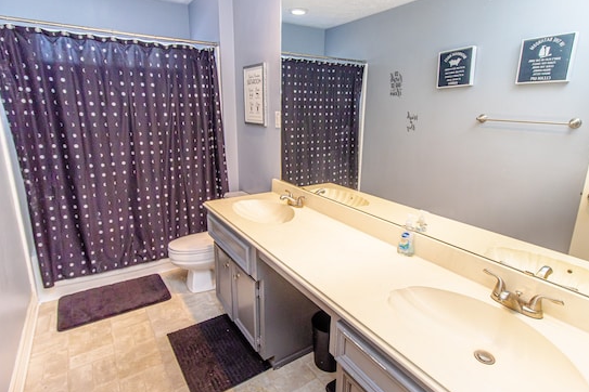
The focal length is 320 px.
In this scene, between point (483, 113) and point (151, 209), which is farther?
point (151, 209)

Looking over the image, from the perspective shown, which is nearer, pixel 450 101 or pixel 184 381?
pixel 450 101

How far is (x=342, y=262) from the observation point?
131 centimetres

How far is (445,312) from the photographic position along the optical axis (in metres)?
1.09

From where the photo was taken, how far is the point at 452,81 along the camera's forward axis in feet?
3.87

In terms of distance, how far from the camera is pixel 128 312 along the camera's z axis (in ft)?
7.58

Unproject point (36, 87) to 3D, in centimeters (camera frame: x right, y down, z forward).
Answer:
(-172, -73, 210)

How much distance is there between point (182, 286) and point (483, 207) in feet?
7.48

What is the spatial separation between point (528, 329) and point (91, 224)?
2.69 metres

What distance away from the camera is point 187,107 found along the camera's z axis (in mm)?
2604

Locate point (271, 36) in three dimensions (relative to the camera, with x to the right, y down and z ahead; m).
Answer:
(-0.15, -1.07, 2.11)

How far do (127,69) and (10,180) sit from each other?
3.55ft

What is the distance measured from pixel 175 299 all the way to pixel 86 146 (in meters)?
1.31

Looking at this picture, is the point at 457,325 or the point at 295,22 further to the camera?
the point at 295,22

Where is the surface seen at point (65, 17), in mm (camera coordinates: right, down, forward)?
(-1823, -1424, 2501)

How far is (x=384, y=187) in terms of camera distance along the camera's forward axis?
1529 mm

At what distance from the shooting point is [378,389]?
0.94m

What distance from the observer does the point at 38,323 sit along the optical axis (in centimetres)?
219

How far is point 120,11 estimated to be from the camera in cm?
269

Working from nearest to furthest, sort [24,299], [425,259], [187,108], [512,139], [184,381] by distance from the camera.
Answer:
1. [512,139]
2. [425,259]
3. [184,381]
4. [24,299]
5. [187,108]

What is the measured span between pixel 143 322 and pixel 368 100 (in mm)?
2034

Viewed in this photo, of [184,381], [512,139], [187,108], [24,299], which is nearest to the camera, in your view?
[512,139]

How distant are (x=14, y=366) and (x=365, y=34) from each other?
2454 millimetres
